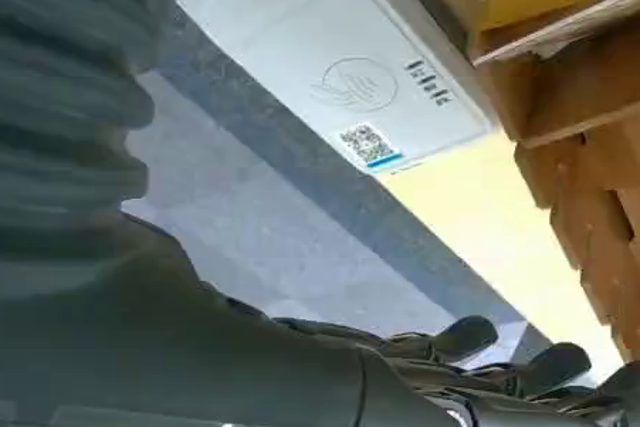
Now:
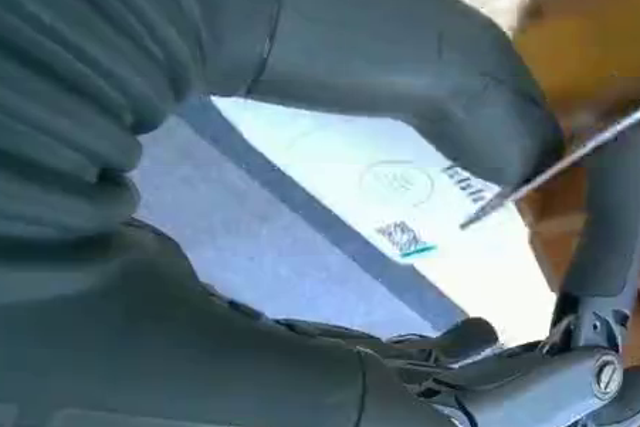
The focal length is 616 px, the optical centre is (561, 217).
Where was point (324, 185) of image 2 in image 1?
[287, 86]
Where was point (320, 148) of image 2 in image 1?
[280, 44]
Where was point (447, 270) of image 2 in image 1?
[418, 190]
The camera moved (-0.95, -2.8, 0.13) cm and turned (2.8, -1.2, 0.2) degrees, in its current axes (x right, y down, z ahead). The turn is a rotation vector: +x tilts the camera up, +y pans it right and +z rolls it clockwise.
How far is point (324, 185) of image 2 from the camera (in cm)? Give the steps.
Match in image 1: (287, 86)
Lens distortion: small
Corrected for the turn = (287, 86) rotated by (-2.8, 1.2, -0.2) degrees = (304, 119)
Parallax in y = 119 − 185 = -66 px
Pixels from centre = 119 − 217 = -98 px
Depth = (focal length × move down − pixels from centre × move ahead) ÷ parallax = (616 × (-2.8) − (-98) × 0.13) ÷ (-66) = (-1724.8 − (-12.74)) ÷ (-66) = -1712.06 ÷ (-66) = 25.9 cm
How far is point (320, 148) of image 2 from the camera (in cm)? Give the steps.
Match in image 1: (280, 44)
Lens distortion: small
Corrected for the turn = (280, 44) rotated by (-2.8, 1.2, -0.2) degrees = (298, 78)
Parallax in y = 78 − 148 = -70 px
Pixels from centre = 78 − 217 = -139 px
Depth = (focal length × move down − pixels from centre × move ahead) ÷ parallax = (616 × (-2.8) − (-139) × 0.13) ÷ (-70) = (-1724.8 − (-18.07)) ÷ (-70) = -1706.73 ÷ (-70) = 24.4 cm
